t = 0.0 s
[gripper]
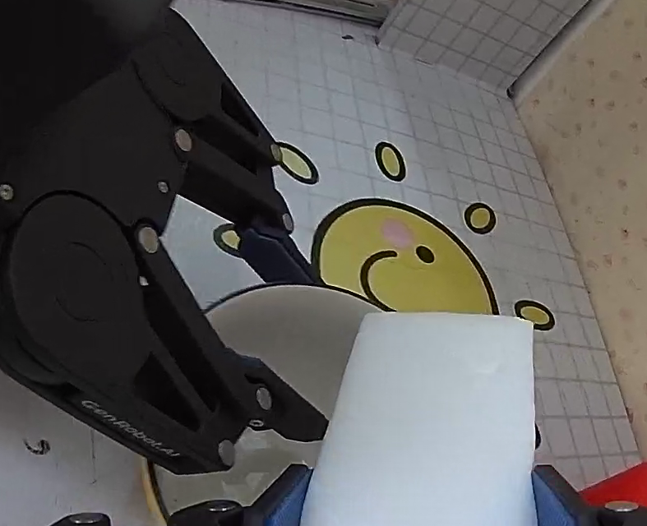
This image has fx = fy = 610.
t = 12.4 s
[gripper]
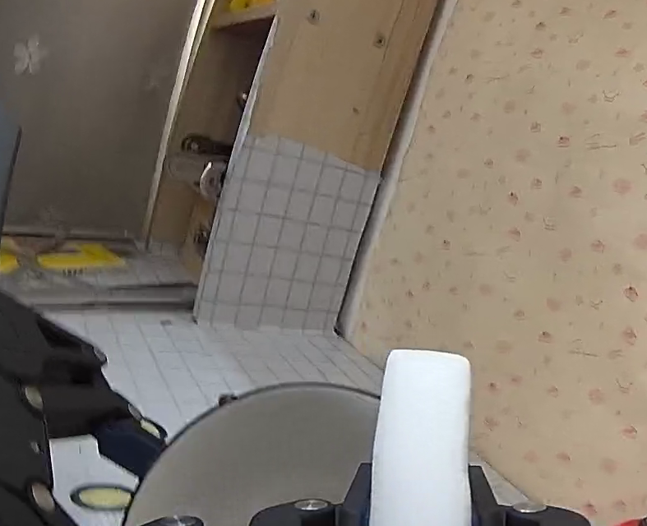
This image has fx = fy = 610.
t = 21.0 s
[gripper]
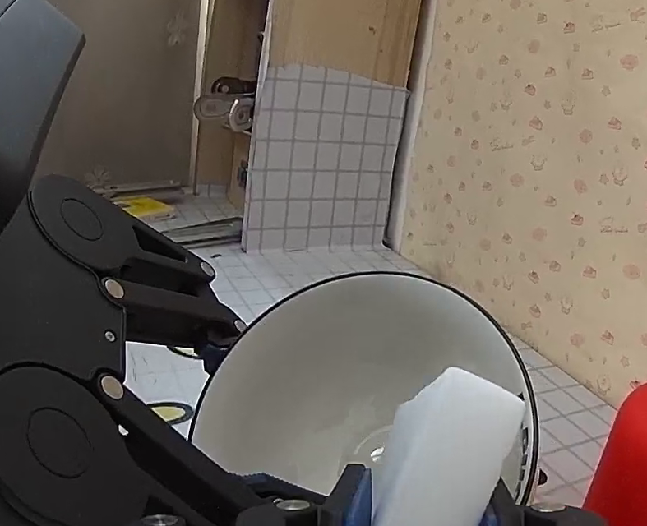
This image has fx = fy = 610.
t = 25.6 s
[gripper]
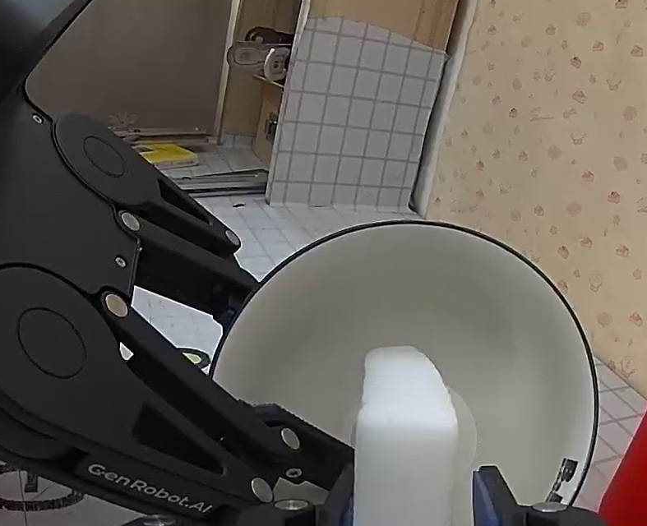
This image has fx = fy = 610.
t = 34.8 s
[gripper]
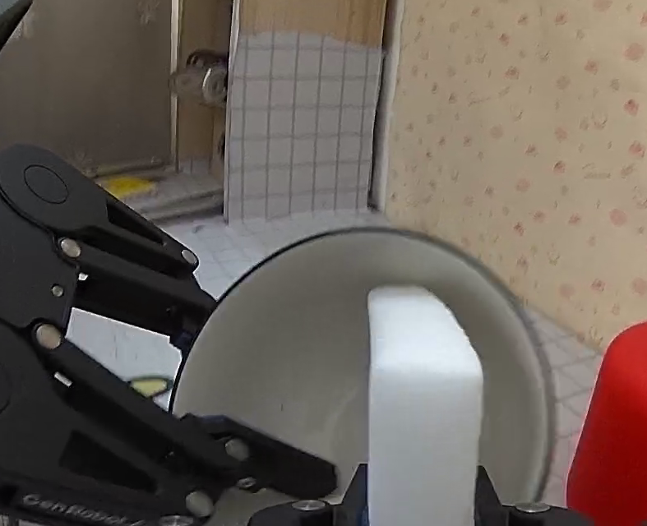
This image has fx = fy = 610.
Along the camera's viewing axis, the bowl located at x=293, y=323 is 195mm out.
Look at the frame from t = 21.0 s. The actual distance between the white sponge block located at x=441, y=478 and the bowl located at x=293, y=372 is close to 108mm.
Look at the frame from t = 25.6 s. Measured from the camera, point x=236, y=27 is 640mm away.
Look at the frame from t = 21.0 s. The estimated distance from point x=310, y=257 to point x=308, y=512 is 428mm.
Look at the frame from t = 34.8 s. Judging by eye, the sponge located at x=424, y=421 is 91mm from the camera.
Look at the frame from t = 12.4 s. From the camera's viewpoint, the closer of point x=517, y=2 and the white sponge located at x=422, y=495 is the white sponge located at x=422, y=495.
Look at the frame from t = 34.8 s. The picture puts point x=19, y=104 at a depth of 562mm.
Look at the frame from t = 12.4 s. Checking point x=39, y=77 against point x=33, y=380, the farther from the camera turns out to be point x=39, y=77.
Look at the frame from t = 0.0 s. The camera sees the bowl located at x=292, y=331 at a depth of 222mm.
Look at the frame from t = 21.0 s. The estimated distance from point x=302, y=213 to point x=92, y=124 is 270mm.
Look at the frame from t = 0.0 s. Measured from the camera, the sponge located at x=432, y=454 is 131mm away.
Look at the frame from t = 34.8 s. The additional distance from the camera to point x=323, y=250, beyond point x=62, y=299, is 26mm.
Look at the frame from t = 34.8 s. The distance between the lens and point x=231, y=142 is 484mm.
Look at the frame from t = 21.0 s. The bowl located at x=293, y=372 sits 204mm from the camera.
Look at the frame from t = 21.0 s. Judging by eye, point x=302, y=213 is 524mm from the camera.
